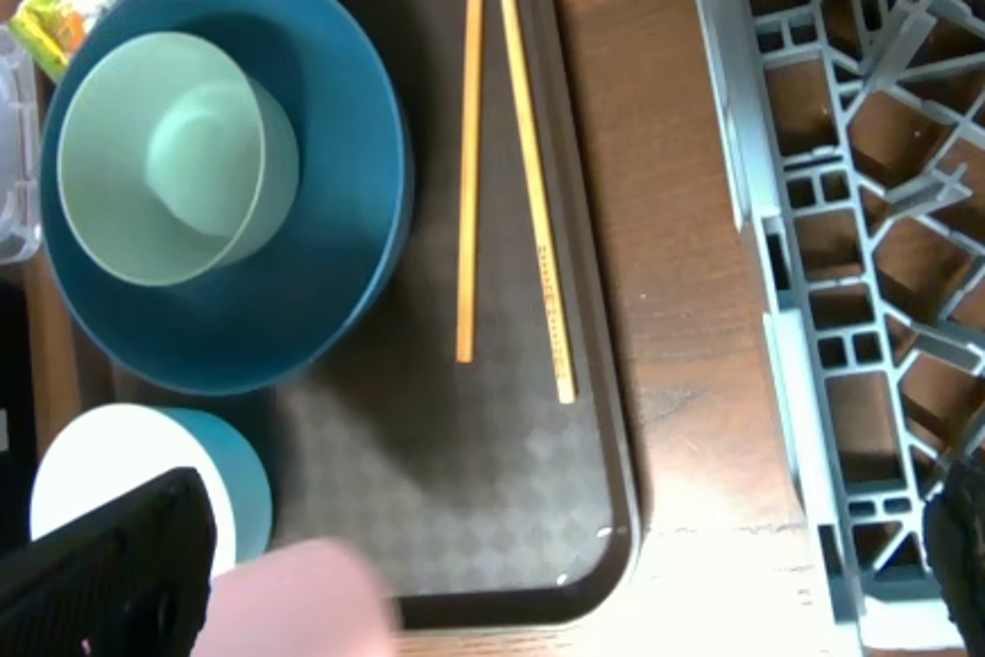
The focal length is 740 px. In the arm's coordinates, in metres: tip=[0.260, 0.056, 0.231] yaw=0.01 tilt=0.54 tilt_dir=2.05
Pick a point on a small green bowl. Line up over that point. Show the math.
Small green bowl: at (175, 139)
Spot straight below the gripper: (700, 363)
Error right in the image ≈ -0.272 m
Error up in the image ≈ 0.110 m
Image right, in the arm's axes = (cos(yaw), sin(yaw)) = (cos(0.01), sin(0.01)) = (1.000, 0.010)
Image up, in the arm's axes = (-sin(yaw), cos(yaw)) = (-0.010, 1.000)
Move = error right × image right + error up × image up = -0.272 × (1.000, 0.010) + 0.110 × (-0.010, 1.000) = (-0.273, 0.107) m
New position = tip + move = (0.260, 0.056) + (-0.273, 0.107) = (-0.013, 0.163) m
Length of the move = √((-0.273)² + 0.107²) = 0.293 m
Lined up before the move (within 0.02 m)? 0.293 ≥ 0.02, so no
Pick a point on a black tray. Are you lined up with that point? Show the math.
Black tray: at (433, 463)
Spot straight below the gripper: (700, 363)
Error right in the image ≈ -0.128 m
Error up in the image ≈ -0.053 m
Image right, in the arm's axes = (cos(yaw), sin(yaw)) = (cos(0.01), sin(0.01)) = (1.000, 0.010)
Image up, in the arm's axes = (-sin(yaw), cos(yaw)) = (-0.010, 1.000)
Move = error right × image right + error up × image up = -0.128 × (1.000, 0.010) + (-0.053) × (-0.010, 1.000) = (-0.127, -0.054) m
New position = tip + move = (0.260, 0.056) + (-0.127, -0.054) = (0.133, 0.002) m
Length of the move = √((-0.127)² + (-0.054)²) = 0.138 m
Lined up (within 0.02 m)? 0.138 ≥ 0.02, so no
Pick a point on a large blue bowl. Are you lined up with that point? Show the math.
Large blue bowl: at (216, 334)
Spot straight below the gripper: (700, 363)
Error right in the image ≈ -0.242 m
Error up in the image ≈ 0.008 m
Image right, in the arm's axes = (cos(yaw), sin(yaw)) = (cos(0.01), sin(0.01)) = (1.000, 0.010)
Image up, in the arm's axes = (-sin(yaw), cos(yaw)) = (-0.010, 1.000)
Move = error right × image right + error up × image up = -0.242 × (1.000, 0.010) + 0.008 × (-0.010, 1.000) = (-0.242, 0.006) m
New position = tip + move = (0.260, 0.056) + (-0.242, 0.006) = (0.018, 0.062) m
Length of the move = √((-0.242)² + 0.006²) = 0.242 m
Lined up (within 0.02 m)? 0.242 ≥ 0.02, so no
